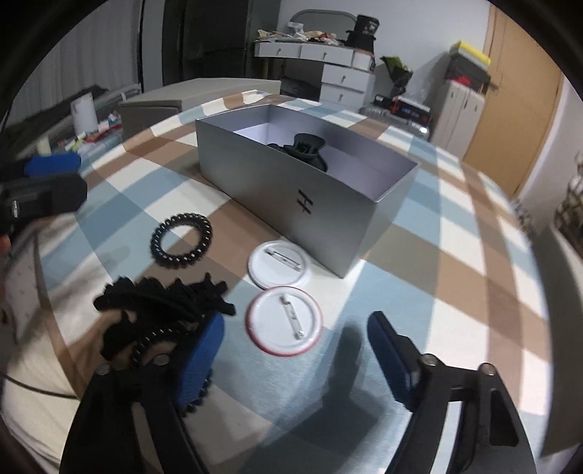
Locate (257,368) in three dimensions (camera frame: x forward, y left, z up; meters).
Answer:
(0.106, 0.021, -0.061)

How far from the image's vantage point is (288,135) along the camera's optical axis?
228 mm

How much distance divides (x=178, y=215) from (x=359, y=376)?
0.174 m

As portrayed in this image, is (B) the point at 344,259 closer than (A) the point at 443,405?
No

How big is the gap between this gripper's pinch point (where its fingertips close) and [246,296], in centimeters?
3.4

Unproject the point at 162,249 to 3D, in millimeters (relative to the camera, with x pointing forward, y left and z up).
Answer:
(141, 98, 2)

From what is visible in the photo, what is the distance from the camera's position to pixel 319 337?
122 mm

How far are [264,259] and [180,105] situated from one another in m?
0.405

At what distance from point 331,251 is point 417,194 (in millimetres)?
179

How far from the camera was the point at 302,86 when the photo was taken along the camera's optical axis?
1.565 metres

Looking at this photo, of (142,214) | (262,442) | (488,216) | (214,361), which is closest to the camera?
(262,442)

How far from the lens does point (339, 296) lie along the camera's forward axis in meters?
0.142

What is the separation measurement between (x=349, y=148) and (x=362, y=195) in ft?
0.363

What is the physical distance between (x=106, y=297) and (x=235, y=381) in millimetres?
97

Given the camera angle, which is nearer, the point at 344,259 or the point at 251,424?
the point at 251,424

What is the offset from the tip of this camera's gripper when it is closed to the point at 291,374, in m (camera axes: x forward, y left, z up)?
(-0.023, 0.004, -0.027)

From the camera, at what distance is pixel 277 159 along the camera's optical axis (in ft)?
0.429

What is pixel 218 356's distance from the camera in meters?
0.107

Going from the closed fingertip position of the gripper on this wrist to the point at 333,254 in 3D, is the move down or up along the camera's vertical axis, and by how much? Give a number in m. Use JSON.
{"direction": "up", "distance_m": 0.036}

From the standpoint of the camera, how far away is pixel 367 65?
112.6cm

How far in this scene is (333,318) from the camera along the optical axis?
13.1cm

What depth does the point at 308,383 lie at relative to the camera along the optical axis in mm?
104

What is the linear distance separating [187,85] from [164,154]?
453mm

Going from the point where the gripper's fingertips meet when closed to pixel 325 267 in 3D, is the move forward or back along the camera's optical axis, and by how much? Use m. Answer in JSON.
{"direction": "forward", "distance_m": 0.027}

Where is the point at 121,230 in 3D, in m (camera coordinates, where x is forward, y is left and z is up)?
(0.154, 0.156, 0.020)

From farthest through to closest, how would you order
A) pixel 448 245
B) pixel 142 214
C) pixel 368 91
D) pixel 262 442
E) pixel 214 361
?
1. pixel 368 91
2. pixel 448 245
3. pixel 142 214
4. pixel 214 361
5. pixel 262 442
